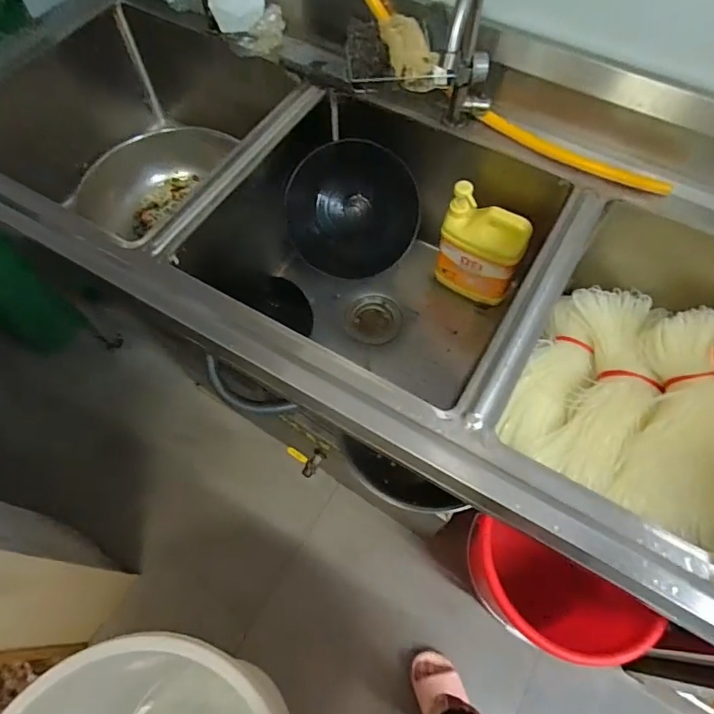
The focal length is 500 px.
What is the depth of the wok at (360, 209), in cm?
92.8
